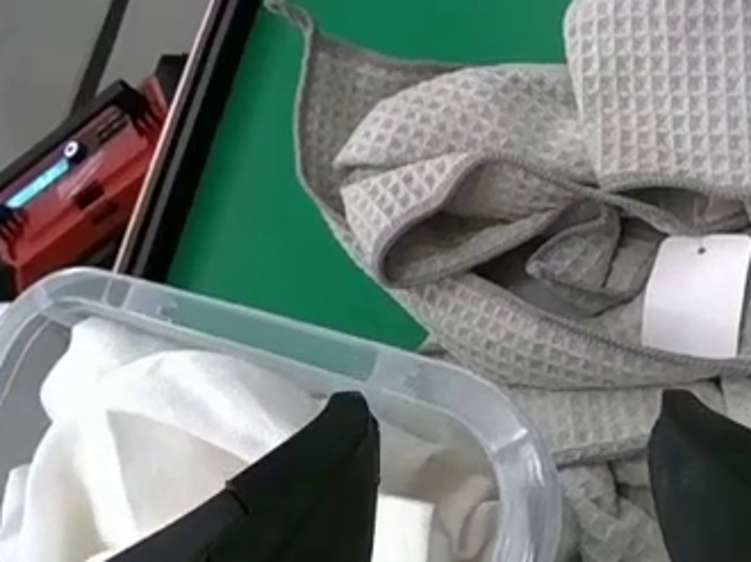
A person stands in front of the camera, facing it. Which of their hands, left or right, is farther from the dark grey waffle towel at (747, 105)? Answer: Right.
In the camera image, with column numbers increasing leftward, does the white tag at (702, 262) have a larger or smaller column number than the gripper? Answer: Smaller.
